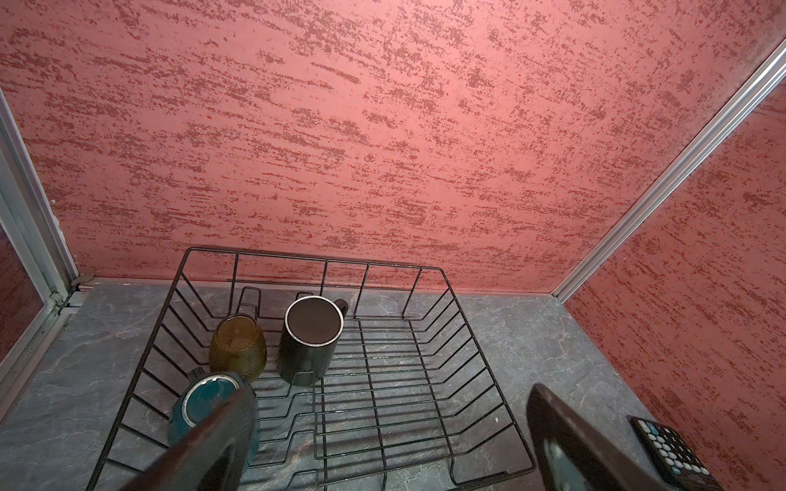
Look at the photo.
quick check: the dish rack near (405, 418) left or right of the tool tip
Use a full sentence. To reach the dish rack near (405, 418), the hand has to go right.
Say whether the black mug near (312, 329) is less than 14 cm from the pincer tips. nope
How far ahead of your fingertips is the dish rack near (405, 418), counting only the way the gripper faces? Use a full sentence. Only counting the approach direction, the dish rack near (405, 418) is forward of the fingertip plane by 219 mm.
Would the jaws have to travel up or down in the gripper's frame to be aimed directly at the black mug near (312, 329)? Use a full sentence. For pointing at the black mug near (312, 329), the required vertical shift in the gripper's own frame is down.
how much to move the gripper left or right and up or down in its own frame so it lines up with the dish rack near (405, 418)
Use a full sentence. To center the dish rack near (405, 418) on the tool axis, the gripper moves 25 mm to the right and 354 mm down.
